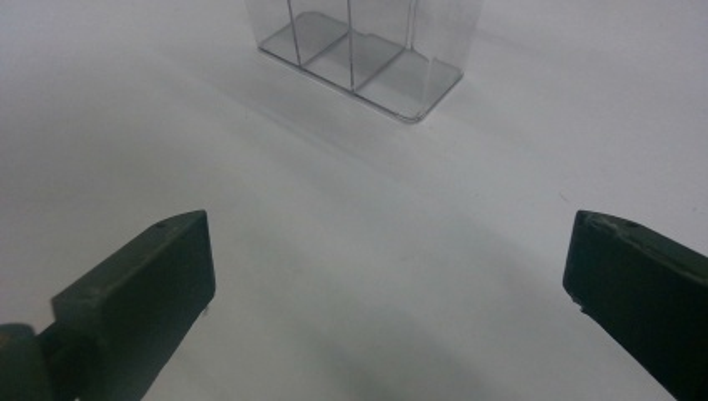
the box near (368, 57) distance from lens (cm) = 17.9
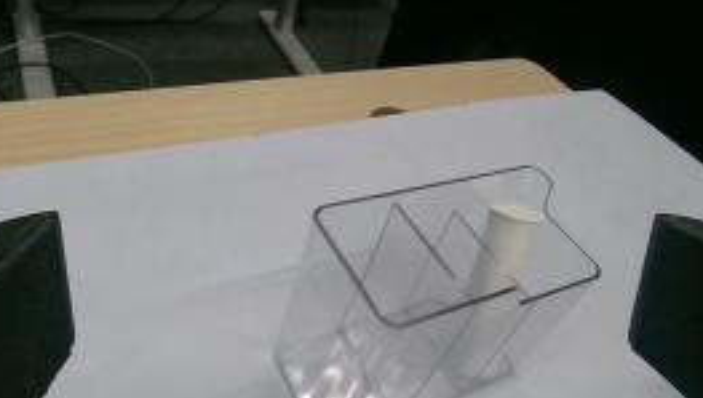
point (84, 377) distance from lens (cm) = 26.0
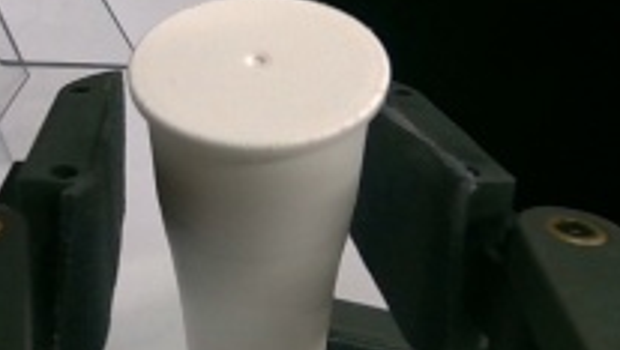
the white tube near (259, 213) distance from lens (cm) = 8.2
